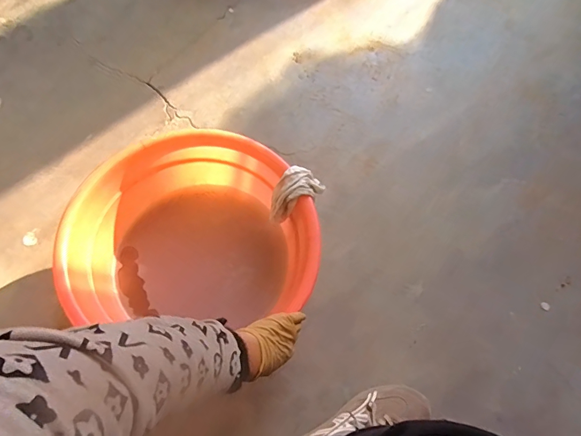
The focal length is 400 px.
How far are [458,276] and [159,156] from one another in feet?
2.036

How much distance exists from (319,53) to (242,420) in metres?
0.843

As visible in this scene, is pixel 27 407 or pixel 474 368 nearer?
pixel 27 407

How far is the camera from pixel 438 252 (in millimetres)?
824

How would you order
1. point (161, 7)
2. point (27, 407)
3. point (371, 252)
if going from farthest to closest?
point (161, 7) > point (371, 252) > point (27, 407)

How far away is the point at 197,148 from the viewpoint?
74.7 centimetres

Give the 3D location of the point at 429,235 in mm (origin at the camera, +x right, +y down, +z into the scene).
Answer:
(288, 37, 839)

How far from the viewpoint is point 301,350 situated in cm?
72.3

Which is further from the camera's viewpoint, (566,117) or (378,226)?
(566,117)

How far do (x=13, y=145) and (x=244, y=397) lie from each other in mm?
730

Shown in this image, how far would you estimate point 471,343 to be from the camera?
74.2 centimetres

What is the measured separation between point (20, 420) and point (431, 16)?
4.148 ft

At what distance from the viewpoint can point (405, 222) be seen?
2.785 ft

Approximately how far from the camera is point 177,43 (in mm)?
1017

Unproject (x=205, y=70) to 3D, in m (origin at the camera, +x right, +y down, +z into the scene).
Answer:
(-0.206, -0.357, 0.981)

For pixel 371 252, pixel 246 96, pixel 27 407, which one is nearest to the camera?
pixel 27 407

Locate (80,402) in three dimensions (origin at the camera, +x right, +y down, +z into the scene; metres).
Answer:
(-0.096, 0.084, 0.184)

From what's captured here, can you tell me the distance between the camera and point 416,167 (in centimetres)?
90.9

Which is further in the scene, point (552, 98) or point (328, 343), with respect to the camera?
point (552, 98)

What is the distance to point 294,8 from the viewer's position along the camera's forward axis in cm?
113.9

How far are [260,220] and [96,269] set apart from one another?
0.987 ft

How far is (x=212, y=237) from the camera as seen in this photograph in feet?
2.515

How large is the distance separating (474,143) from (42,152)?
980mm
